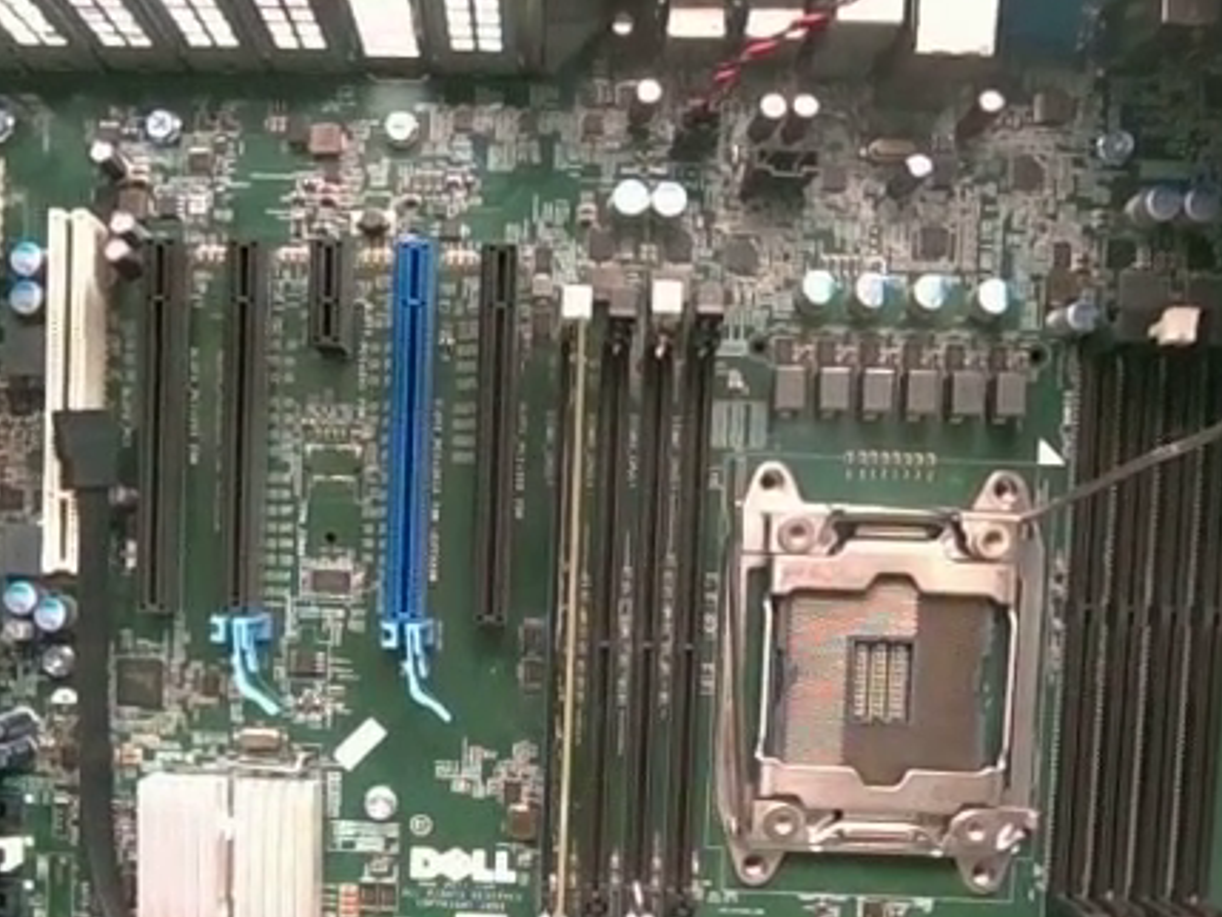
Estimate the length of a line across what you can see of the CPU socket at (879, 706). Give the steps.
Real size ≈ 8.4 cm
Endpoints: (874, 854), (887, 507)
Size in pixels = sqrt((887 - 874)^2 + (854 - 507)^2) = 347 px
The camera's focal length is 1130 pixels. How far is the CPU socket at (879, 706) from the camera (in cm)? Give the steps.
Distance = focal length * real size / size in pixels = 1130 * 8.4 / 347 = 27.4 cm
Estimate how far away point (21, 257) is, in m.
0.27
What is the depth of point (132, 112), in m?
0.28
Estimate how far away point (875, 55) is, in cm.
25.5
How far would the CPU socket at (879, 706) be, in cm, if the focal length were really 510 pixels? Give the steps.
Distance = focal length * real size / size in pixels = 510 * 8.4 / 347 = 12.3 cm
